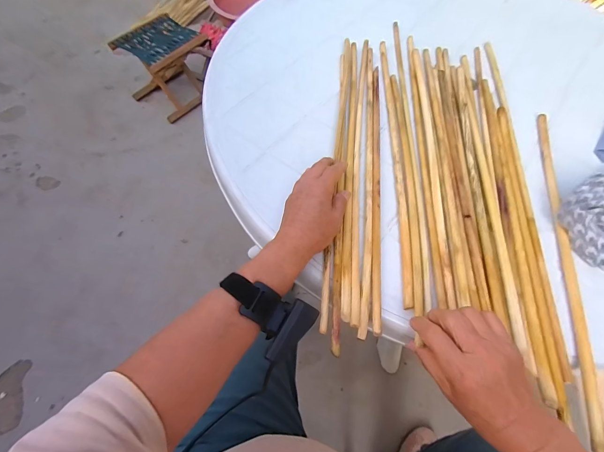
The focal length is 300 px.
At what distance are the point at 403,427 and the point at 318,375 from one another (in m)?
0.277

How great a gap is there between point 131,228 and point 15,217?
0.468m

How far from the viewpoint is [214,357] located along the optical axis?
0.868 feet

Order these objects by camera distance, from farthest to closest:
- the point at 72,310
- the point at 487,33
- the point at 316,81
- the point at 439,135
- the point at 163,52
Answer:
the point at 163,52, the point at 72,310, the point at 487,33, the point at 316,81, the point at 439,135

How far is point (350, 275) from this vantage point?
35.5 cm

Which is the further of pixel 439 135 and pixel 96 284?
pixel 96 284

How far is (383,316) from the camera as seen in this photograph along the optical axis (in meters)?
0.353

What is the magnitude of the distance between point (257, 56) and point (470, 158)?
389mm

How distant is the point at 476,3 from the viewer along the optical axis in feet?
2.082

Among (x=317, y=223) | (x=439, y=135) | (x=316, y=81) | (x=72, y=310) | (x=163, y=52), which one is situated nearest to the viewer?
(x=317, y=223)

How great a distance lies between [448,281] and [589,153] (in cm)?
34.4

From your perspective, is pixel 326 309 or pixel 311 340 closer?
pixel 326 309

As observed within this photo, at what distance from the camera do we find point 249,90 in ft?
1.642

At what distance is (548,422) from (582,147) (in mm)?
433

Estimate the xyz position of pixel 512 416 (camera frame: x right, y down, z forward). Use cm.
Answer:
(17.6, 16.0, 25.8)

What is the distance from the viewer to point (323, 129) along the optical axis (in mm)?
475

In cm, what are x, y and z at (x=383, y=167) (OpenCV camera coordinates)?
(11.5, -8.3, 43.6)

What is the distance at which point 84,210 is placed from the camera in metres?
1.111

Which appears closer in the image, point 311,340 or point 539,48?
point 539,48

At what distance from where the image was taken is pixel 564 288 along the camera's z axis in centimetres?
37.2

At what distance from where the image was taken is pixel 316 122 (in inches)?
18.94

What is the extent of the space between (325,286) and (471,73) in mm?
476

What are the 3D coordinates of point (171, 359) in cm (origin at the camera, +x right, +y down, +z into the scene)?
(-10.7, 11.0, 24.2)
